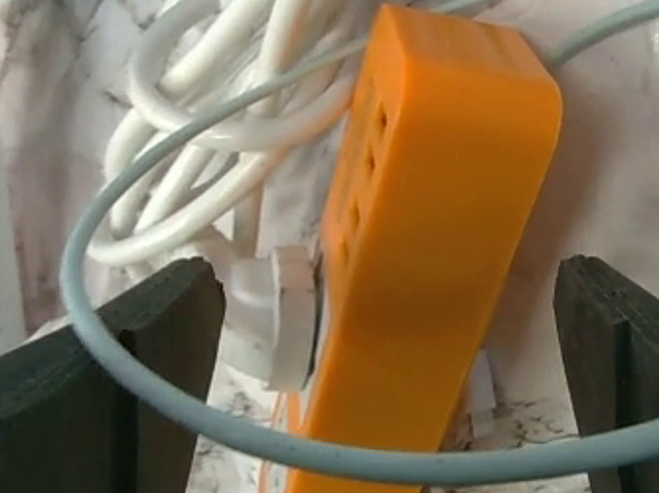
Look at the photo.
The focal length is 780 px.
If a vertical line is drawn on the image halfway between the white plug @ (279, 314) and the orange power strip @ (435, 213), is the orange power strip @ (435, 213) to its left or right?
=> Right.
To decrease the gap between the orange power strip @ (435, 213) and the white plug @ (279, 314) by moving only the orange power strip @ (435, 213), do I sweep it right or left in the image?
=> Left.
